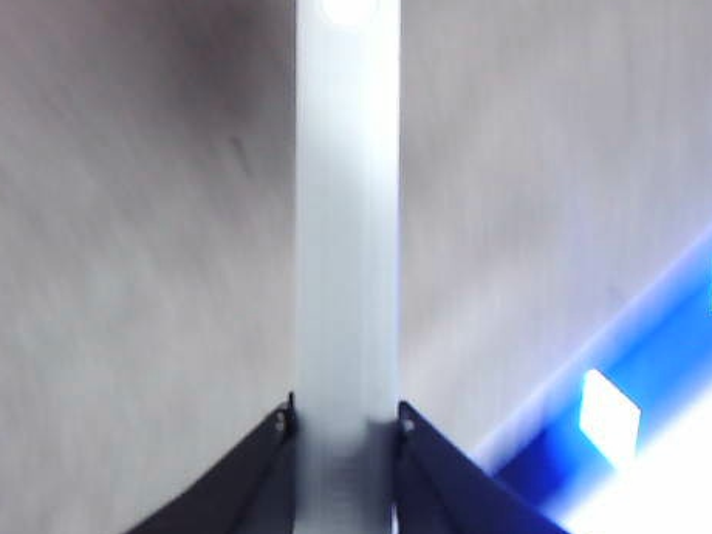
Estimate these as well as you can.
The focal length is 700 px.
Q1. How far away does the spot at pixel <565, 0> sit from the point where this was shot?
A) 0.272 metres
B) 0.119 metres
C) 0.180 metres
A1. A

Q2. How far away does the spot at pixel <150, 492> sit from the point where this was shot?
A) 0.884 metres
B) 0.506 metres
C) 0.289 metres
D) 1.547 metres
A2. C

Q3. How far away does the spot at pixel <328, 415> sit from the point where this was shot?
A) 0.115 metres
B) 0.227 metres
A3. A

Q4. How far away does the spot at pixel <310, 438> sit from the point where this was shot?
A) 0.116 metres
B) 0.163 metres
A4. A

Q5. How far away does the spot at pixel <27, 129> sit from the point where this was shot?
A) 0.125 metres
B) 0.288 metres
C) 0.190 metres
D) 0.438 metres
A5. B

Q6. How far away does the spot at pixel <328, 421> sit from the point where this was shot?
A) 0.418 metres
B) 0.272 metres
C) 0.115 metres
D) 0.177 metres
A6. C

